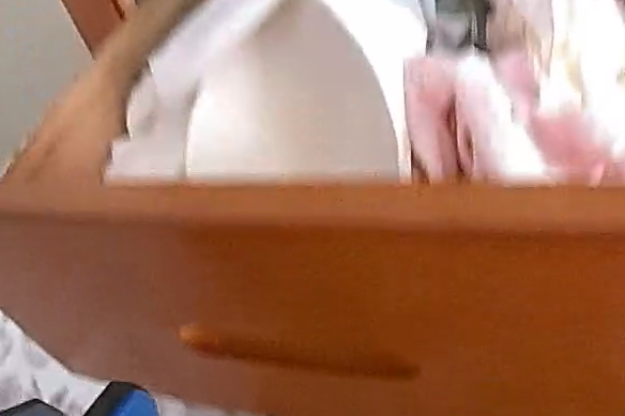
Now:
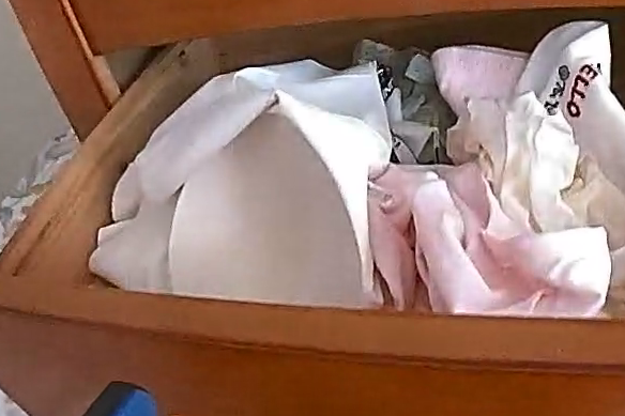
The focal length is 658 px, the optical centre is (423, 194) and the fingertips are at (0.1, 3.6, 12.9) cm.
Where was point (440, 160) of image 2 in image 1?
[480, 51]
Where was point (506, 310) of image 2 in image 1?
[565, 183]
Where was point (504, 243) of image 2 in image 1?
[558, 120]
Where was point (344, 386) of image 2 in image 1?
[380, 274]
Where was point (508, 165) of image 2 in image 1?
[556, 45]
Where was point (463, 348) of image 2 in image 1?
[522, 216]
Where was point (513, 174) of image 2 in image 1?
[562, 54]
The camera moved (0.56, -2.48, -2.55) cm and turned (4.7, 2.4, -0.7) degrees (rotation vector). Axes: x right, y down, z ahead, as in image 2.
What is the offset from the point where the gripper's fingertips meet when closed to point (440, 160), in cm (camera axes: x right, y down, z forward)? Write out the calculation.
In image 1: (480, 51)
Lens distortion: small
With the camera's turn undone = (480, 51) rotated by (-4.7, -2.4, 0.7) degrees = (453, 108)
Shift in y = 108 - 160 = -52 px
Pixels from centre = 108 - 194 = -86 px
Depth = (focal length × move down - pixels from centre × move ahead) / shift = (658 × (-2.48) - (-86) × (-2.55)) / (-52) = (-1631.84 - 219.3) / (-52) = -1851.14 / (-52) = 35.6 cm
Right of the camera = (x - centre x) × depth / focal length = (440 - 423) × 35.6 / 658 = 0.9 cm
Down from the camera = (y - centre y) × depth / focal length = (160 - 194) × 35.6 / 658 = -1.8 cm
Offset = (right, down, depth) - fingertips = (0.9, -1.8, 35.6) - (0.1, 3.6, 12.9) = (0.8, -5.4, 22.7) cm
Is that point where the fingertips would close? no
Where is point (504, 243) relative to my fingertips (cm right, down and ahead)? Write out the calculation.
In image 1: (558, 120)
Lens distortion: small
With the camera's turn undone = (558, 120) rotated by (-4.7, -2.4, 0.7) degrees = (529, 176)
Shift in y = 176 - 243 = -67 px
Pixels from centre = 176 - 194 = -18 px
Depth = (focal length × move down - pixels from centre × move ahead) / shift = (658 × (-2.48) - (-18) × (-2.55)) / (-67) = (-1631.84 - 45.9) / (-67) = -1677.74 / (-67) = 25.0 cm
Right of the camera = (x - centre x) × depth / focal length = (504 - 423) × 25.0 / 658 = 3.1 cm
Down from the camera = (y - centre y) × depth / focal length = (243 - 194) × 25.0 / 658 = 1.9 cm
Offset = (right, down, depth) - fingertips = (3.1, 1.9, 25.0) - (0.1, 3.6, 12.9) = (3.0, -1.7, 12.1) cm
Is that point where the fingertips would close? no
